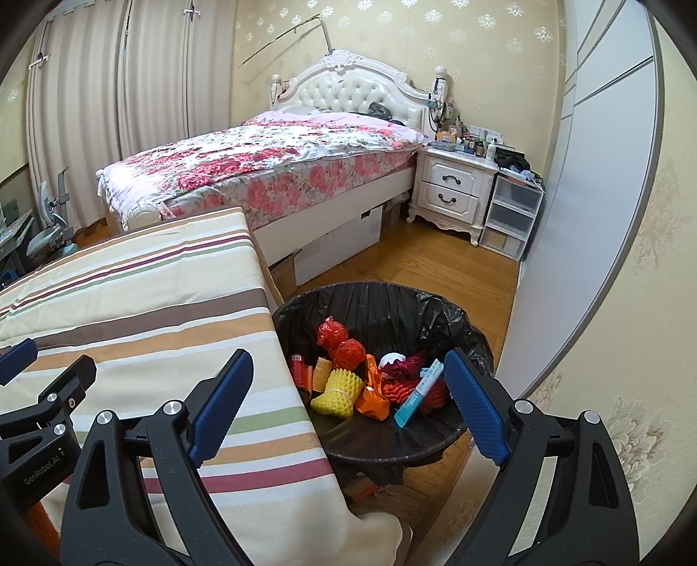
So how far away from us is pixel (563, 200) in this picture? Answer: roughly 73.5 centimetres
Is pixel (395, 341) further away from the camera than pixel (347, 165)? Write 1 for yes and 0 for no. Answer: 0
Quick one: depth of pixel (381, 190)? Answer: roughly 144.2 centimetres
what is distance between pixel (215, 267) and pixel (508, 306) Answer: roughly 134.2 centimetres
